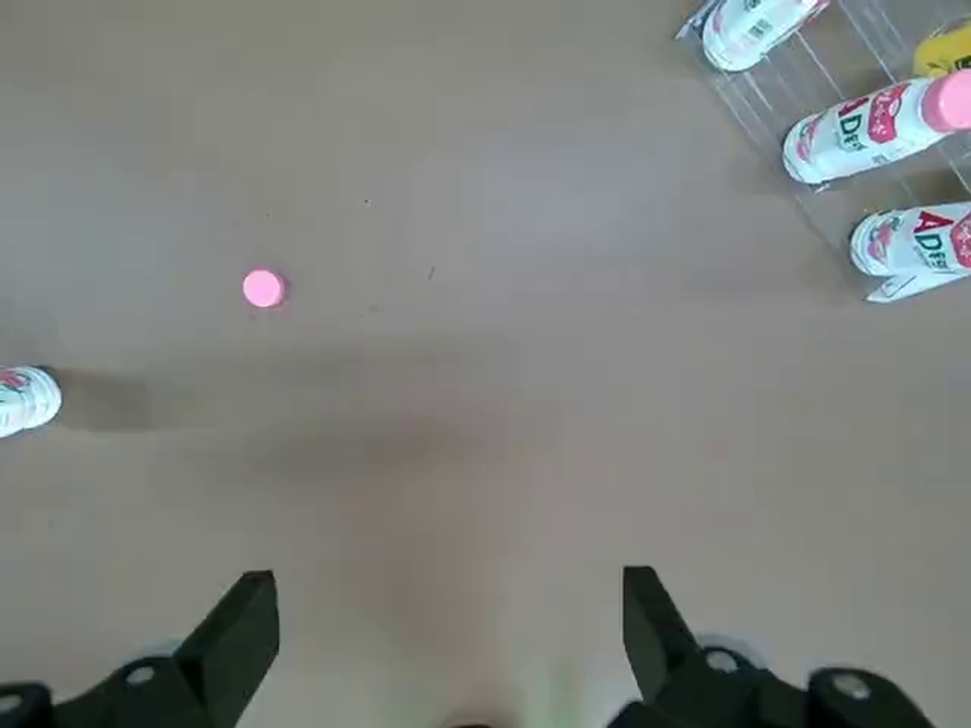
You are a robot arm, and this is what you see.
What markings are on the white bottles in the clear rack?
They have printed labels with red and green lettering and pinkish-red graphics.
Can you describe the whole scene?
Two black gripper fingers reach in from the bottom over a greyish-brown surface. Several white bottles sit in a clear rack at the top right, along with something yellow, and part of another white bottle shows at the left edge. A small round pink object lies by itself on the surface.
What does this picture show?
It shows a robot gripper over a plain surface with white bottles, a clear rack and a small pink disc that looks like a cap.
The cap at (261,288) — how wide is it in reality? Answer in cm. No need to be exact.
4cm
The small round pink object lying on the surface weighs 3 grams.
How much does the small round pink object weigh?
It weighs 3 grams.
